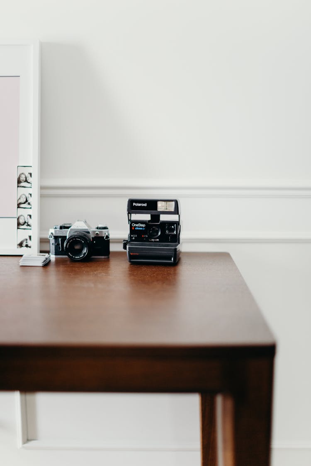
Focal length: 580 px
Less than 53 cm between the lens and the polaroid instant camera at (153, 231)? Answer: no
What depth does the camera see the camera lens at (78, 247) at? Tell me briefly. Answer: The camera is separated from the camera lens at (78, 247) by 131 cm.
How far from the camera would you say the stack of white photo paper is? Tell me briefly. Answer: Along the camera's viewing axis, the stack of white photo paper is 128 cm out.
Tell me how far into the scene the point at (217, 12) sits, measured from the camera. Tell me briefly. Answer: Along the camera's viewing axis, the point at (217, 12) is 140 cm out.
